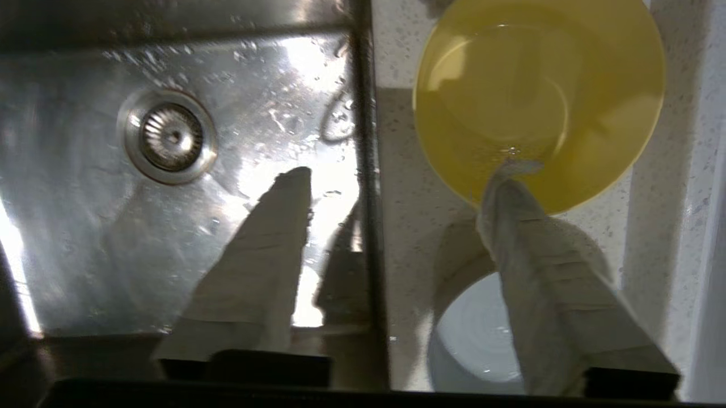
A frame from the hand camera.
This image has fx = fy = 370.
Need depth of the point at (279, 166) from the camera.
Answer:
0.44m
